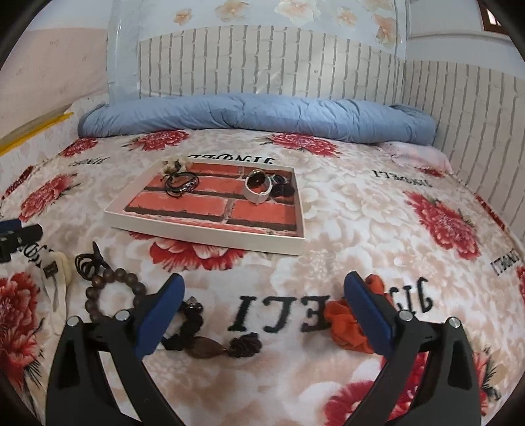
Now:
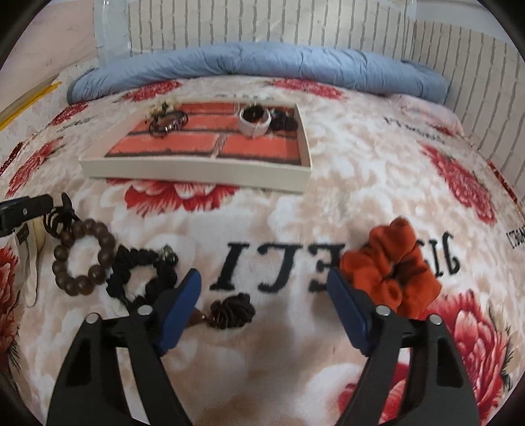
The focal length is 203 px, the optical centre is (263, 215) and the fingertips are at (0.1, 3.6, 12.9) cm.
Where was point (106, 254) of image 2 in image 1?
[138, 300]
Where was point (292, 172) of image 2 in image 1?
[288, 240]
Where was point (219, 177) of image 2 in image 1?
[230, 243]
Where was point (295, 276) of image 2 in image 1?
[290, 320]
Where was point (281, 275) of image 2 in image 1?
[280, 320]
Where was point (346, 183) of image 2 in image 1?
[333, 244]
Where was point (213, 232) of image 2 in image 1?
[228, 287]
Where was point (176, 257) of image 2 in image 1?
[201, 306]
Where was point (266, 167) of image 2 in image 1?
[268, 236]
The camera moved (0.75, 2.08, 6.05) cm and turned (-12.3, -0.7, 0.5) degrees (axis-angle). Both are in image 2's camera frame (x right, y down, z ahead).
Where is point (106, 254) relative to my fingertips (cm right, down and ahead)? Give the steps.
In image 1: (138, 300)
Lens distortion: too large to triangulate
Depth ≈ 14.0 cm
Right of the camera ≈ -14.2 cm
Down from the camera ≈ 3.6 cm
Offset = (right, down, depth) - fingertips = (-14.2, 3.6, 14.0) - (0.1, 3.6, 12.9) = (-14.3, 0.0, 1.1) cm
Between the fingers? no
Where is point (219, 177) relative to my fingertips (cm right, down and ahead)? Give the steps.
In image 1: (230, 243)
Lens distortion: too large to triangulate
Depth ≈ 21.7 cm
Right of the camera = (x - centre x) · depth / focal length = (219 - 263) · 21.7 / 203 = -4.7 cm
Down from the camera = (y - centre y) · depth / focal length = (177 - 215) · 21.7 / 203 = -4.1 cm
Offset = (right, down, depth) - fingertips = (-4.7, -4.1, 21.7) - (0.1, 3.6, 12.9) = (-4.8, -7.7, 8.8) cm
Between the fingers? no
